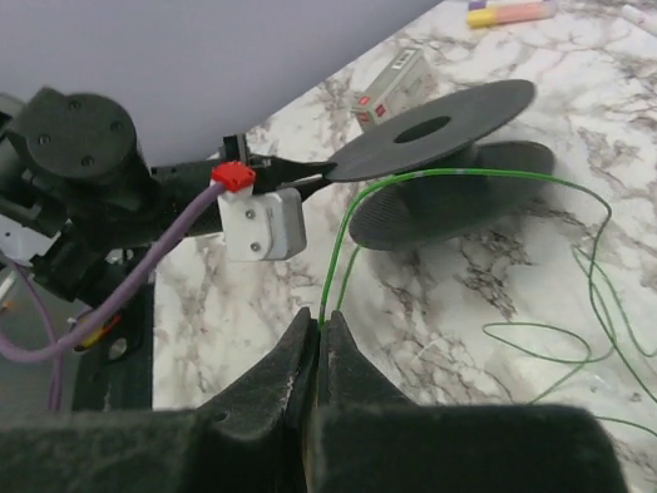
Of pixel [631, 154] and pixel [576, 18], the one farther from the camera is pixel [576, 18].
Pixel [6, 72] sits 747 mm from the camera.
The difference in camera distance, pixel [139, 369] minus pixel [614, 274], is 225 mm.
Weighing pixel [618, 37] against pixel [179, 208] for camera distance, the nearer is pixel [179, 208].
